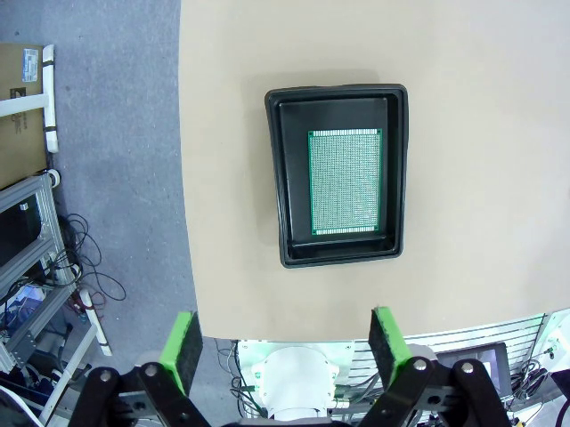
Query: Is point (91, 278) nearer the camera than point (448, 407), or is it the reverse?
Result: Point (448, 407).
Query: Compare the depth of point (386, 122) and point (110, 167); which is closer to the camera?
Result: Point (386, 122).
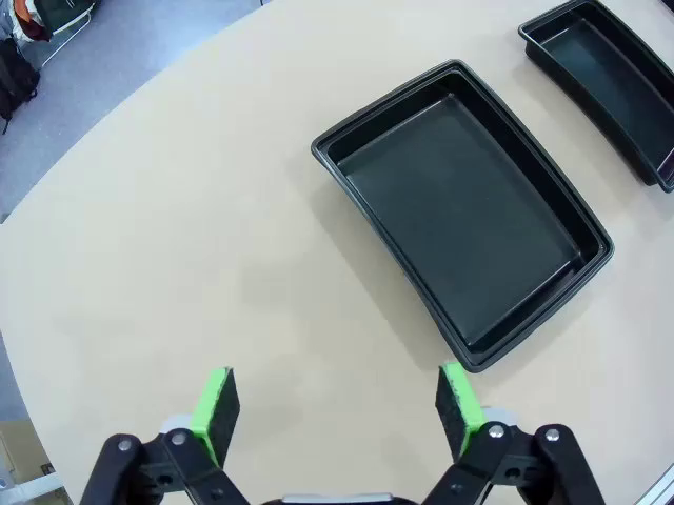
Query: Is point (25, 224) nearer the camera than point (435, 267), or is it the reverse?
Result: Point (435, 267).
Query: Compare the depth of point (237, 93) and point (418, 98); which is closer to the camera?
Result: Point (418, 98).
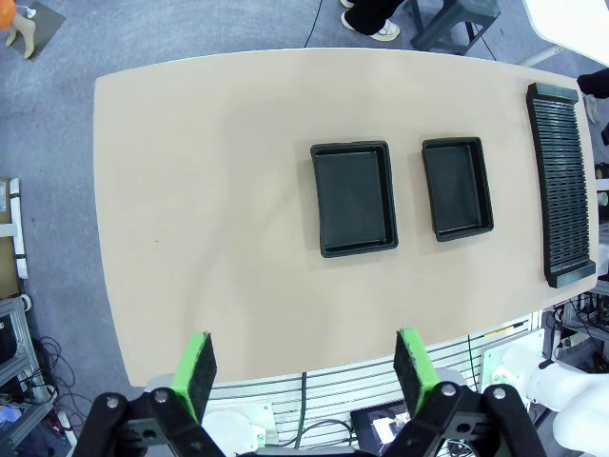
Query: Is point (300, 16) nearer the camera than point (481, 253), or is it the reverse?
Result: Point (481, 253).
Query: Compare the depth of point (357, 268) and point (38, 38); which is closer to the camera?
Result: Point (357, 268).
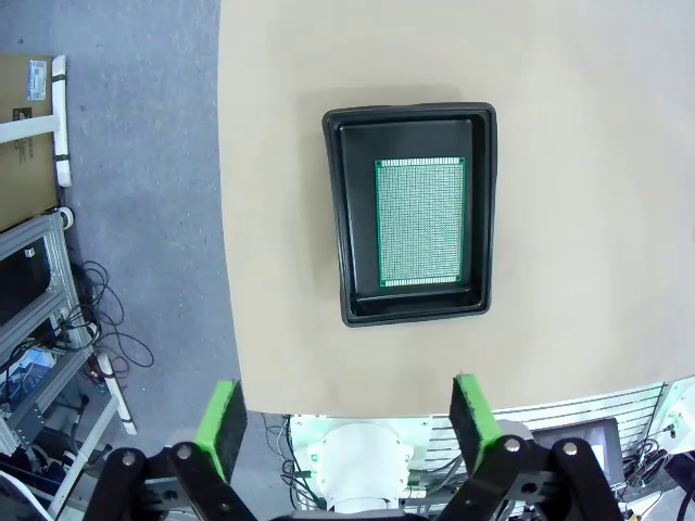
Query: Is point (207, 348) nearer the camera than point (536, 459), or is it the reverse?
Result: Point (536, 459).
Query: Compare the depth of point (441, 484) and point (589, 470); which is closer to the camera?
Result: Point (589, 470).
